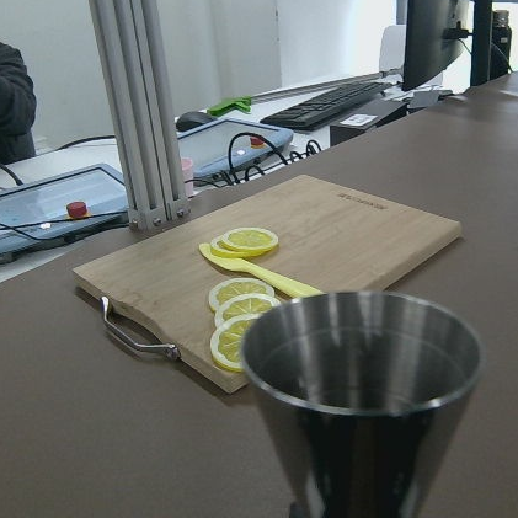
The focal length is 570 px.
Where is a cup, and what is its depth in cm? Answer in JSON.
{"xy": [363, 377], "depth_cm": 13.9}
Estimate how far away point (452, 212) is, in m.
0.683
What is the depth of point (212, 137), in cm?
122.2
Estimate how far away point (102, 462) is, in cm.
36.6
